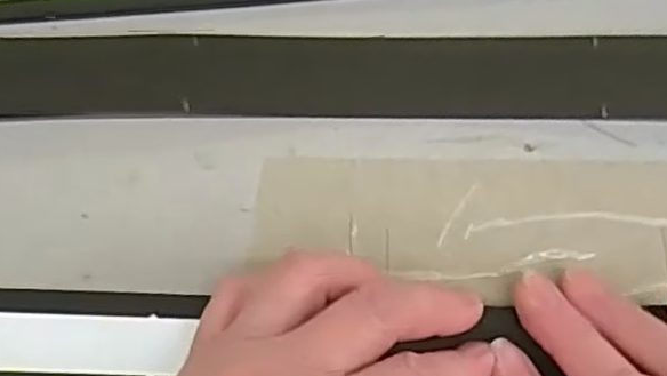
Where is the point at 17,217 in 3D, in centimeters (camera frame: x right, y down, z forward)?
(-11.2, 1.0, 26.7)

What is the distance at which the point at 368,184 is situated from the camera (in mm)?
278

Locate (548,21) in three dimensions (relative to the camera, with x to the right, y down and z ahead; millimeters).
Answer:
(87, -68, 307)

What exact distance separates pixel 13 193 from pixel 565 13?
0.224 metres

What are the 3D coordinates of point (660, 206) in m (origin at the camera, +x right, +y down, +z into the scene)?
(0.119, 0.006, 0.283)

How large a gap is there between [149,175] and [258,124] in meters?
0.045

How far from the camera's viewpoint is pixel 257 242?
10.69 inches

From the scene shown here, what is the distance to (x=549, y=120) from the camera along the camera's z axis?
0.962 ft

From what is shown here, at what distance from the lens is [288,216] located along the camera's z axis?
0.901 feet

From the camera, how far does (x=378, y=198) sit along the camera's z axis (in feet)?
0.911

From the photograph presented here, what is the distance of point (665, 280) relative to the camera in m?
0.278

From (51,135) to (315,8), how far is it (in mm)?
114

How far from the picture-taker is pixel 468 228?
0.278 metres

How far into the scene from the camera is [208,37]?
296 millimetres

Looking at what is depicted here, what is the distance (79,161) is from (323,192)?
89 mm

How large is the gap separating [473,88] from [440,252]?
2.64 inches

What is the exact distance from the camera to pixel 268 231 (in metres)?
0.273
